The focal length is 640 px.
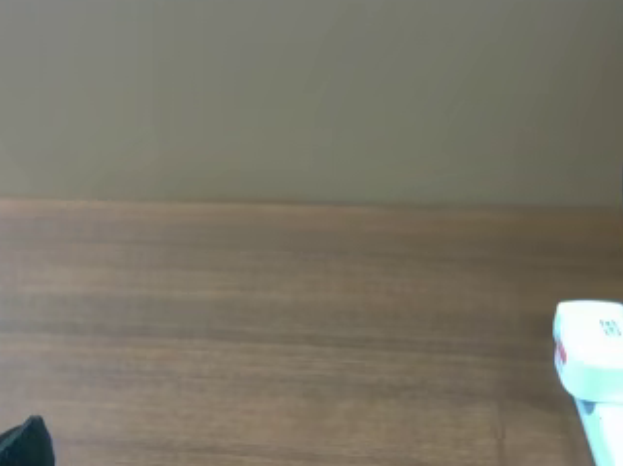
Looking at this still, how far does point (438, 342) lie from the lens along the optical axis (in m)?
0.427

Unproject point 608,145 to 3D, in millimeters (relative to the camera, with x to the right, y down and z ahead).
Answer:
(284, -84, 584)

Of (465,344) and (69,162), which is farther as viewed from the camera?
(69,162)

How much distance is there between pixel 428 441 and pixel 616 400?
102mm

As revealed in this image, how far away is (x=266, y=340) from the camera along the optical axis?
1.433 ft

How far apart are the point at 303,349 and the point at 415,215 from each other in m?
0.231

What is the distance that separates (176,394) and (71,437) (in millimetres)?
61

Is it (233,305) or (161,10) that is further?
(161,10)

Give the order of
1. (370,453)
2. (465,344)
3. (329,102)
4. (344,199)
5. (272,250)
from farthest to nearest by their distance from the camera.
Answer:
(344,199) → (329,102) → (272,250) → (465,344) → (370,453)

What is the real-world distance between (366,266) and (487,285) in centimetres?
10.0

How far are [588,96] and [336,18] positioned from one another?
0.242 metres

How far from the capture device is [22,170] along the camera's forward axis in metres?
0.670

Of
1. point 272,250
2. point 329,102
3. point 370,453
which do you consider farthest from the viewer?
point 329,102

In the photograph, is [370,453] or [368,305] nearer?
[370,453]

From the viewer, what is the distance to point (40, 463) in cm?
9.5

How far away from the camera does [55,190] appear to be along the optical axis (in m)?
0.675

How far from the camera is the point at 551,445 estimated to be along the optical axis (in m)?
0.337

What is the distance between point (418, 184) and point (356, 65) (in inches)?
5.22

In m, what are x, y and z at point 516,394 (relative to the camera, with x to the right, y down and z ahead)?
(0.124, 0.098, 0.375)

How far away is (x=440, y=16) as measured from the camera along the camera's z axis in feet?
1.805

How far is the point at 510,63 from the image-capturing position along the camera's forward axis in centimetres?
56.0

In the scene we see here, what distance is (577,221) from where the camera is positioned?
0.586 m

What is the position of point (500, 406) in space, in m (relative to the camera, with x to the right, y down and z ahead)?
(0.112, 0.103, 0.367)
